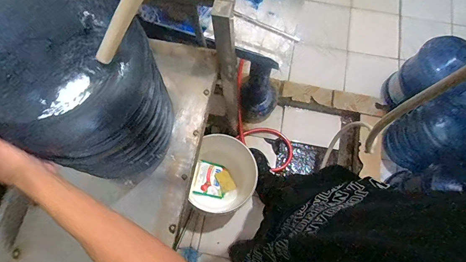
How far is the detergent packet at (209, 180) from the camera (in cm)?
143.5
